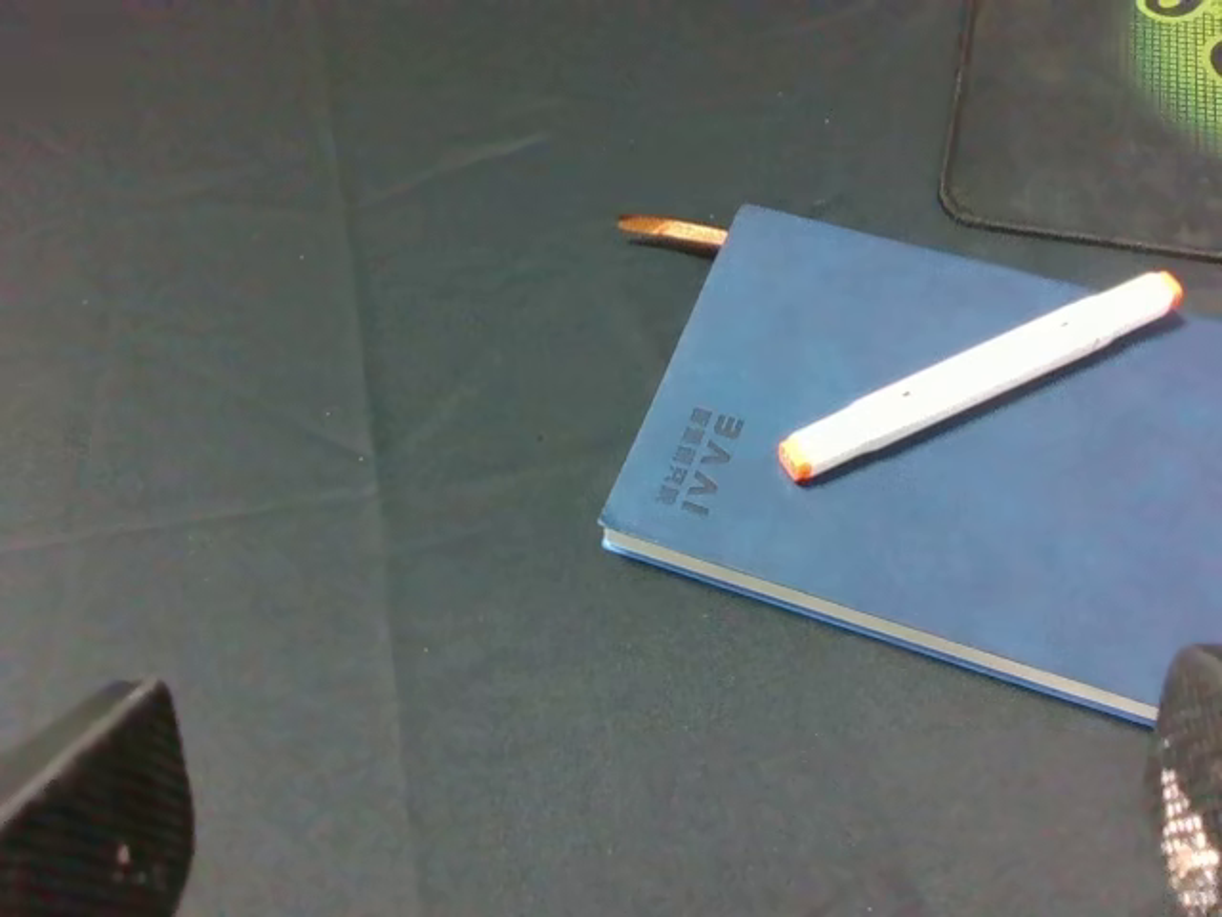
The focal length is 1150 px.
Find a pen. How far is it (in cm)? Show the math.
Pixel: (1083, 325)
Edges: (781, 464), (1179, 283)
Span in pixels = sqrt((1179 - 781)^2 + (464 - 283)^2) = 437 px
Real span: about 15.3 cm
Depth = focal length * real span / span in pixels = 1150 * 15.3 / 437 = 40.3 cm
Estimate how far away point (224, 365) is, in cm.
43.7
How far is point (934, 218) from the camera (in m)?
0.458
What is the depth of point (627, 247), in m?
0.457
